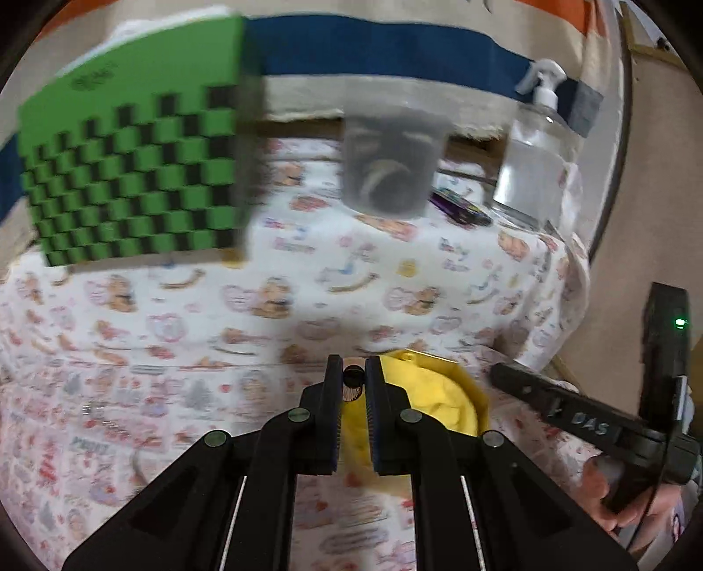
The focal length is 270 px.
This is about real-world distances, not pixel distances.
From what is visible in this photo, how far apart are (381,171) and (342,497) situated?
0.780 ft

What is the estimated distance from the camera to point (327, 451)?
64mm

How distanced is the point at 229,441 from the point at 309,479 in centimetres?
13.8

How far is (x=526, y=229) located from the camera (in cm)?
24.0

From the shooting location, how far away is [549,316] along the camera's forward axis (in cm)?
31.8

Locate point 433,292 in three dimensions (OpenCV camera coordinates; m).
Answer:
(0.073, 0.000, 0.230)

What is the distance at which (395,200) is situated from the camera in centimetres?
19.6

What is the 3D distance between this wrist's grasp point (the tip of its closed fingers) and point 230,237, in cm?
9.4

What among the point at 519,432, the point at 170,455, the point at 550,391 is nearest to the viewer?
the point at 550,391

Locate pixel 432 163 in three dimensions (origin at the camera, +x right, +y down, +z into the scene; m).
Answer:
(0.064, -0.100, 0.185)

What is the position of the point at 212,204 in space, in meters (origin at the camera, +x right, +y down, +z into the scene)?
(-0.072, -0.047, 0.124)

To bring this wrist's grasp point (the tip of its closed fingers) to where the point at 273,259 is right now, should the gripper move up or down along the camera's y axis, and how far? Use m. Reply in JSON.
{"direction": "up", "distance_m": 0.057}

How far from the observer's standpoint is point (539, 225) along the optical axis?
0.259m

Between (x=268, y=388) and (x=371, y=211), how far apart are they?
17.4cm

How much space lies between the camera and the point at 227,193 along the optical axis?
0.123 meters

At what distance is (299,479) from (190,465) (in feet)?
0.476

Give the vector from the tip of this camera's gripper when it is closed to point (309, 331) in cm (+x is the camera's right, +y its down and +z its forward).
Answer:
(-3.4, -0.2, 9.5)

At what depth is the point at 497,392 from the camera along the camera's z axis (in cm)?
24.4

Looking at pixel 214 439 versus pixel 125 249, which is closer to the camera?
pixel 214 439

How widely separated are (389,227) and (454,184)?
0.157m

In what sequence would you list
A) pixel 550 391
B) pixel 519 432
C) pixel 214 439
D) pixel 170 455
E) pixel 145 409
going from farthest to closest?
pixel 519 432 > pixel 145 409 > pixel 170 455 > pixel 550 391 > pixel 214 439

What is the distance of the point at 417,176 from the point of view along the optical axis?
0.187 m

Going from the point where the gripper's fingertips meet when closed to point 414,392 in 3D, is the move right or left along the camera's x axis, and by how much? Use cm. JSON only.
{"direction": "right", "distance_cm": 5.5}

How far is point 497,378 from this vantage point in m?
0.166

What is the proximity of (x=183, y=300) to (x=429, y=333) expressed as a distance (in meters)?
0.231

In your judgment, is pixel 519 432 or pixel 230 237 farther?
pixel 519 432

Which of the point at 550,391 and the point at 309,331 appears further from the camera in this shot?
the point at 309,331
